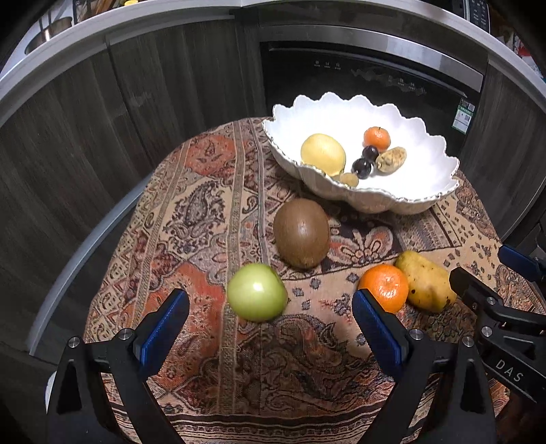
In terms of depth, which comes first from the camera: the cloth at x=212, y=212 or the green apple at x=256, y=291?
green apple
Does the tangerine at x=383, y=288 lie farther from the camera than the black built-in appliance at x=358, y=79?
No
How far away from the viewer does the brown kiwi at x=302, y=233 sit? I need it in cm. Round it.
17
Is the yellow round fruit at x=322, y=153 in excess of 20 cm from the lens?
Yes
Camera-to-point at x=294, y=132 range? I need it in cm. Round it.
30
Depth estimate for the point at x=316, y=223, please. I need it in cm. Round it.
17
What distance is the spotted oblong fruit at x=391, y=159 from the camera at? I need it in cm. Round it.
25
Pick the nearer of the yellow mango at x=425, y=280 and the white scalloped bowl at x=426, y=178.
yellow mango
